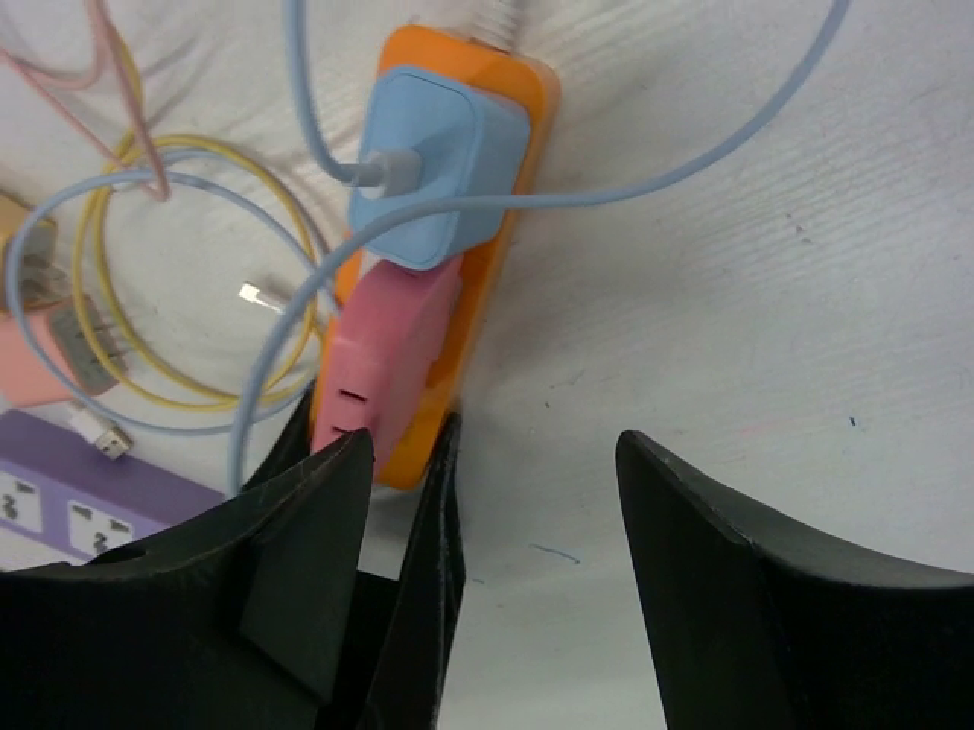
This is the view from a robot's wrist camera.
**hey, could you tell me where the purple power strip is compared to the gripper's fingertips? i'd like x, y, z in metres, with the camera's axes being x right, y down, z forward.**
[-0.194, 0.042, 0.128]

